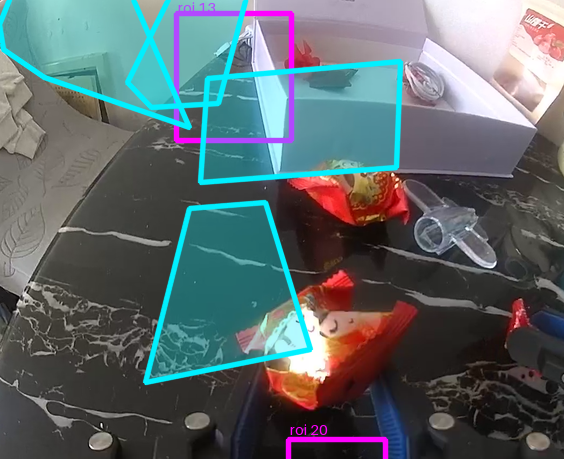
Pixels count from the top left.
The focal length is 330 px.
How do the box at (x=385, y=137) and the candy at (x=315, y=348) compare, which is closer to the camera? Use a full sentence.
Of the box at (x=385, y=137) and the candy at (x=315, y=348), the one in front from the camera's view is the candy.
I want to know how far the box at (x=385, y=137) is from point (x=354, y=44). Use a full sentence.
The distance of the box at (x=385, y=137) from point (x=354, y=44) is about 22 centimetres.
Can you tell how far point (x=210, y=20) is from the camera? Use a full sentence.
The distance between the lens and point (x=210, y=20) is 61 centimetres.
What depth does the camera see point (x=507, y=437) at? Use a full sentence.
Judging by eye, point (x=507, y=437) is 11 centimetres from the camera.
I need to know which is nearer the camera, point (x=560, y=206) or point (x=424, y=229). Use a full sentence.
Between point (x=560, y=206) and point (x=424, y=229), the lens is nearest to point (x=424, y=229).
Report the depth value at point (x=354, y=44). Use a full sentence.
In this image, the depth of point (x=354, y=44) is roughly 36 centimetres.
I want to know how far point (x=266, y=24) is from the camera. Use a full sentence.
Point (x=266, y=24) has a depth from the camera of 33 centimetres.
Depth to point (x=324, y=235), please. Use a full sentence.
The distance between the lens and point (x=324, y=235) is 19 centimetres.
